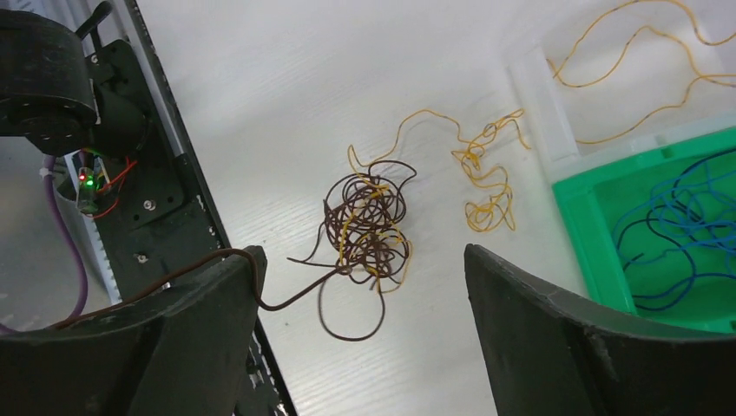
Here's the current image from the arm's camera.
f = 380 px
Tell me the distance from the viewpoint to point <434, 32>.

approximately 35.4 centimeters

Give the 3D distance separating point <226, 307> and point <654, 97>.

approximately 37.5 centimeters

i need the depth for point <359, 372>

approximately 33.2 centimeters

